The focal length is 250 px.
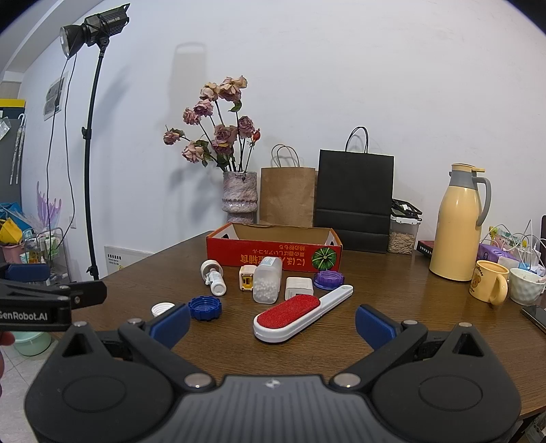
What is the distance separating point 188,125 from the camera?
977 mm

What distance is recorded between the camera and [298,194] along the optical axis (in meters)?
0.874

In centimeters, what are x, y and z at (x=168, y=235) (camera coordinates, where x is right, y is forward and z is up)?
(-50.7, 113.8, 5.0)

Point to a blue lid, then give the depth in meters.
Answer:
(205, 307), 0.385 meters

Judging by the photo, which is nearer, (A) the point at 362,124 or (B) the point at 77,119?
(A) the point at 362,124

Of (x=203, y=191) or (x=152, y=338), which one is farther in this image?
(x=203, y=191)

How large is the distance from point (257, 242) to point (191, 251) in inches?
9.97

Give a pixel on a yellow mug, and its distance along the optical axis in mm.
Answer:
(488, 286), 410 mm

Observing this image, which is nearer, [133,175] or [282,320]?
[282,320]

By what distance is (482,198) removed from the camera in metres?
0.745

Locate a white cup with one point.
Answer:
(526, 290)

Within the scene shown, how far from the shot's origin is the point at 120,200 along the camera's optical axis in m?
1.172

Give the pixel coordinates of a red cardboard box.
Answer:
[273,254]

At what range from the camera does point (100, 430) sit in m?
0.031

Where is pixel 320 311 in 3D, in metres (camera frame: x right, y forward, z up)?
(0.072, 0.386, -0.103)

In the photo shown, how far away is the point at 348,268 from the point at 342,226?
0.211m

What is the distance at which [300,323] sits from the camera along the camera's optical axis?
345 millimetres

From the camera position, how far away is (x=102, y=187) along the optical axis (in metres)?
1.190

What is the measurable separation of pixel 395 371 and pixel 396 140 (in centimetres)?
95.4

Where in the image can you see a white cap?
[162, 308]

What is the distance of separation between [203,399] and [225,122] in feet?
3.463

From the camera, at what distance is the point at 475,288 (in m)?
0.448

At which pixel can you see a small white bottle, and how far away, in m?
(214, 278), 0.472 m
